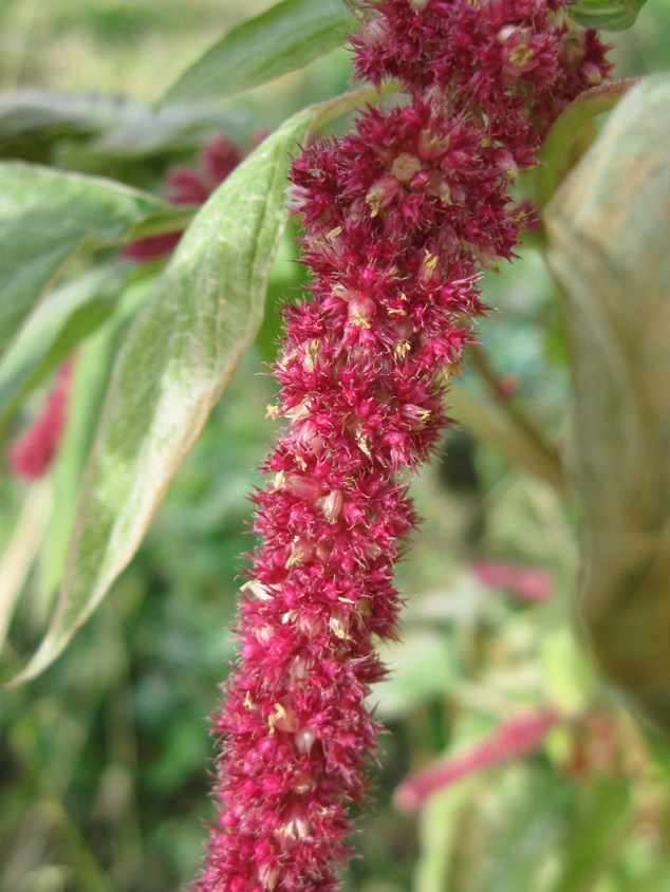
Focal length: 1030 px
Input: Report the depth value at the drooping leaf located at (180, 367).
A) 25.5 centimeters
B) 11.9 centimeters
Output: B)
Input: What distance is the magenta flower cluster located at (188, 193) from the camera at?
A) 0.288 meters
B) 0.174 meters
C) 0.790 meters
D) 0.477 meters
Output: B)
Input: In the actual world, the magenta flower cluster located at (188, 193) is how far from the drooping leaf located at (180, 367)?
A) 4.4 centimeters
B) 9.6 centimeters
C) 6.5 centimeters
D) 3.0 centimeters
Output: C)
